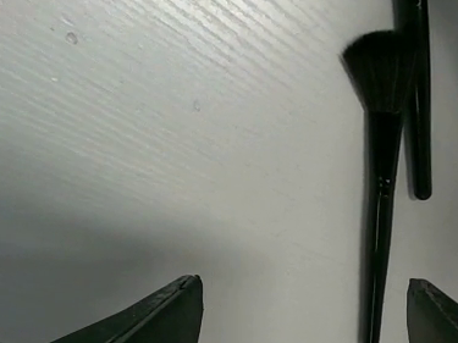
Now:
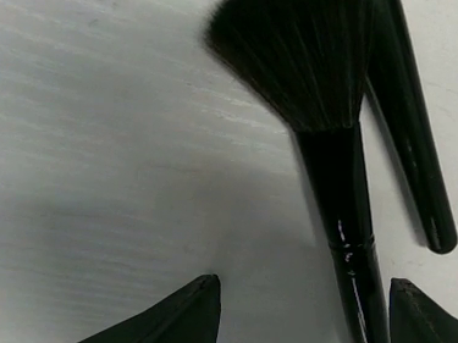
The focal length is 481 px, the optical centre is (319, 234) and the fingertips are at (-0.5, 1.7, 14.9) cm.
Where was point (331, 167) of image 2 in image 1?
[385, 133]
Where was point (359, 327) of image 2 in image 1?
[375, 231]
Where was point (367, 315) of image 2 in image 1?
[381, 224]
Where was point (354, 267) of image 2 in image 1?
[382, 192]
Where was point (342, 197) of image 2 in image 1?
[386, 151]
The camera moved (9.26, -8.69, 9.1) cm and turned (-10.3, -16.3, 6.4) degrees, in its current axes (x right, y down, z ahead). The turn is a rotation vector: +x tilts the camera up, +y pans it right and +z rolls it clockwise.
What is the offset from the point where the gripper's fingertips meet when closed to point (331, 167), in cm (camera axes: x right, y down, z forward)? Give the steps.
Same point in image 1: (385, 133)
Lens distortion: small
With the camera's turn undone = (385, 133) rotated by (10.3, 16.3, -6.4) degrees = (524, 8)
Shift in x = 524 - 331 = 193 px
Pixels from centre = 524 - 319 = 205 px
Depth = (focal length × move right - pixels from centre × move ahead) / shift = (481 × 9.26 - 205 × 9.1) / 193 = (4454.06 - 1865.5) / 193 = 2588.56 / 193 = 13.4 cm
Right of the camera = (x - centre x) × depth / focal length = (331 - 319) × 13.4 / 481 = 0.3 cm
Down from the camera = (y - centre y) × depth / focal length = (167 - 234) × 13.4 / 481 = -1.9 cm
From the fingertips = (right, down, depth) - fingertips = (0.3, -1.9, 13.4) - (-0.5, 1.7, 14.9) = (0.8, -3.6, -1.5) cm
Between the fingers? no
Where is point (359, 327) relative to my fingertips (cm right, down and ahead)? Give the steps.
Same point in image 1: (375, 231)
Lens distortion: small
With the camera's turn undone = (375, 231) rotated by (10.3, 16.3, -6.4) degrees = (519, 124)
Shift in y = 124 - 327 = -203 px
Pixels from centre = 124 - 234 = -110 px
Depth = (focal length × move down - pixels from centre × move ahead) / shift = (481 × (-8.69) - (-110) × 9.1) / (-203) = (-4179.89 - (-1001)) / (-203) = -3178.89 / (-203) = 15.7 cm
Right of the camera = (x - centre x) × depth / focal length = (359 - 319) × 15.7 / 481 = 1.3 cm
Down from the camera = (y - centre y) × depth / focal length = (327 - 234) × 15.7 / 481 = 3.0 cm
From the fingertips = (right, down, depth) - fingertips = (1.3, 3.0, 15.7) - (-0.5, 1.7, 14.9) = (1.8, 1.3, 0.8) cm
Between the fingers? maybe
